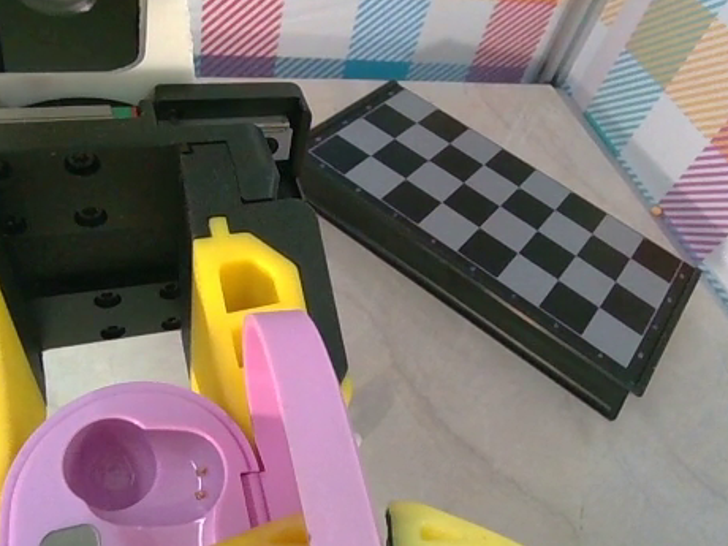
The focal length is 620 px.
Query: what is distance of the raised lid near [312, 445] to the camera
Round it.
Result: About 7 centimeters from the camera.
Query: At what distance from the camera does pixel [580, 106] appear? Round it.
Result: 84 centimeters from the camera.
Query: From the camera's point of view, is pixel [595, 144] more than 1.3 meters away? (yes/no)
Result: no
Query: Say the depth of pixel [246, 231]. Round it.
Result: 12 centimeters or so.
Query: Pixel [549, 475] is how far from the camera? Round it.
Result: Maybe 45 centimeters.
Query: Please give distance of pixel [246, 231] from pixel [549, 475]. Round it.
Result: Around 39 centimeters, point to point.
